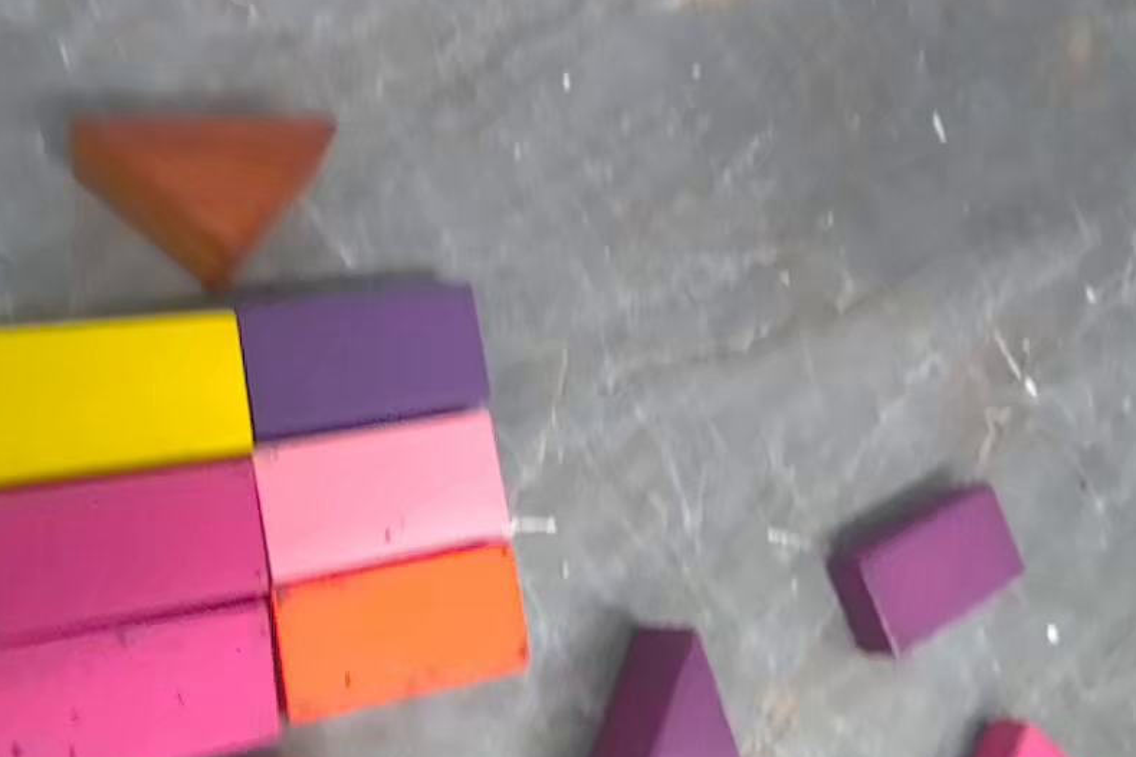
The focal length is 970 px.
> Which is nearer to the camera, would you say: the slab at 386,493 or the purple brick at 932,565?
The slab is closest.
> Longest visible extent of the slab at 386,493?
I make the slab at 386,493 about 0.059 m.
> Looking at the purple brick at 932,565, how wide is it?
It's about 0.032 m across.
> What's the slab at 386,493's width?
The slab at 386,493: about 0.030 m.
